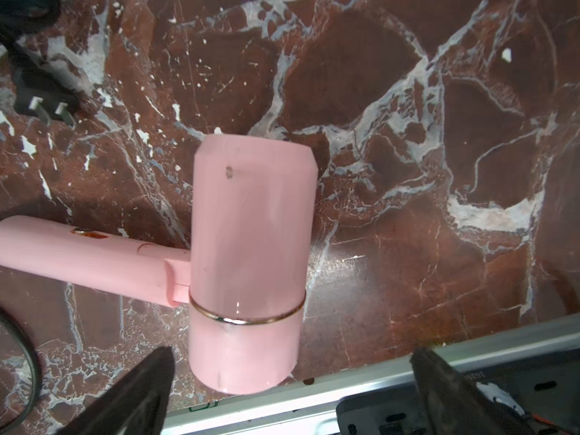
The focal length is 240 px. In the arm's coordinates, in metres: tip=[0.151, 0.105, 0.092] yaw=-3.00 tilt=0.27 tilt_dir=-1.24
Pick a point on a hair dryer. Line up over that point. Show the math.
Hair dryer: at (239, 278)
Going straight down, the gripper lands at: (295, 310)
Gap right in the image ≈ -0.026 m
Gap up in the image ≈ 0.020 m
Image right, in the arm's axes = (cos(yaw), sin(yaw)) = (cos(-3.00), sin(-3.00)) = (-0.990, -0.141)
Image up, in the arm's axes = (-sin(yaw), cos(yaw)) = (0.141, -0.990)
Move = gap right × image right + gap up × image up = -0.026 × (-0.990, -0.141) + 0.020 × (0.141, -0.990) = (0.029, -0.016) m
Target = tip + move = (0.151, 0.105) + (0.029, -0.016) = (0.180, 0.089) m
Length of the move = √(0.029² + (-0.016)²) = 0.033 m
Lined up before the move (within 0.02 m)? 0.033 ≥ 0.02, so no
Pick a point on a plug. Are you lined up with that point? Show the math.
Plug: at (45, 100)
Going straight down, the gripper lands at: (295, 310)
Gap right in the image ≈ -0.152 m
Gap up in the image ≈ 0.104 m
Image right, in the arm's axes = (cos(yaw), sin(yaw)) = (cos(-3.00), sin(-3.00)) = (-0.990, -0.141)
Image up, in the arm's axes = (-sin(yaw), cos(yaw)) = (0.141, -0.990)
Move = gap right × image right + gap up × image up = -0.152 × (-0.990, -0.141) + 0.104 × (0.141, -0.990) = (0.165, -0.082) m
Target = tip + move = (0.151, 0.105) + (0.165, -0.082) = (0.316, 0.023) m
Length of the move = √(0.165² + (-0.082)²) = 0.184 m
Lined up (within 0.02 m)? 0.184 ≥ 0.02, so no
